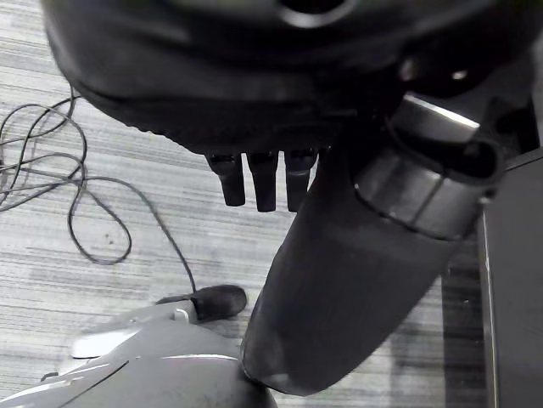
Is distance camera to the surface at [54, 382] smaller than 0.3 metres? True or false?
True

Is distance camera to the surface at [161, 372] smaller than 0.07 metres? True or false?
False

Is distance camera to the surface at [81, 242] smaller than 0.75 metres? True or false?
True

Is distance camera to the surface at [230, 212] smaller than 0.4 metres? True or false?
False

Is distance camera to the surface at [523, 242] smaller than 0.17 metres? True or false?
False

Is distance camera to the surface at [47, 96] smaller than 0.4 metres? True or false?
False

